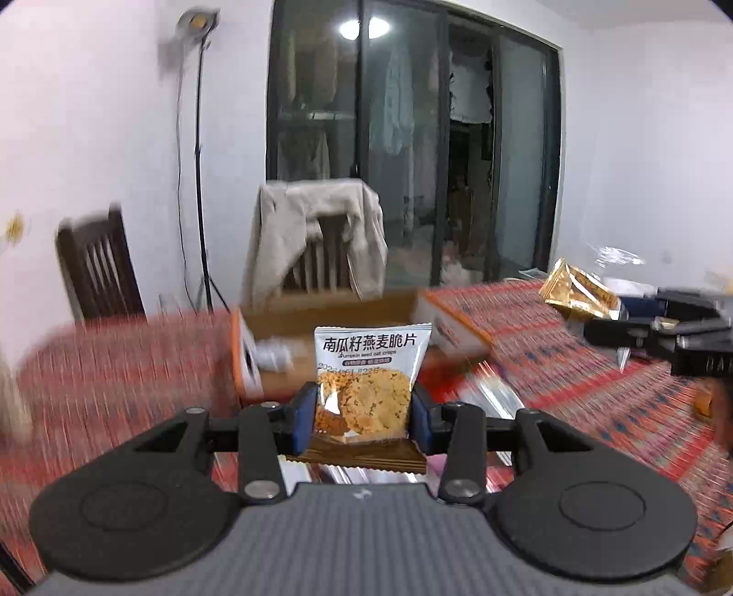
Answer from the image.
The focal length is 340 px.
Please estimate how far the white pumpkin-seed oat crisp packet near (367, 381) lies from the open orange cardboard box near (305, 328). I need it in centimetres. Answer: About 44.5 cm, straight-line.
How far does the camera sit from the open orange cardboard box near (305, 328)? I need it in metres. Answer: Its depth is about 0.571 m.
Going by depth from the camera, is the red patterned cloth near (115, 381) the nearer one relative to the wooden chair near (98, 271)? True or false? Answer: True
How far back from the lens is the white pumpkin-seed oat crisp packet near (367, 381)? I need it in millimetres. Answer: I'd say 137 mm.
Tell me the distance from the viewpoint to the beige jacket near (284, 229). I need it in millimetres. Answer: I'd estimate 1264 mm.
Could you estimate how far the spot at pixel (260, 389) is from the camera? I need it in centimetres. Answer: 34.0 cm.
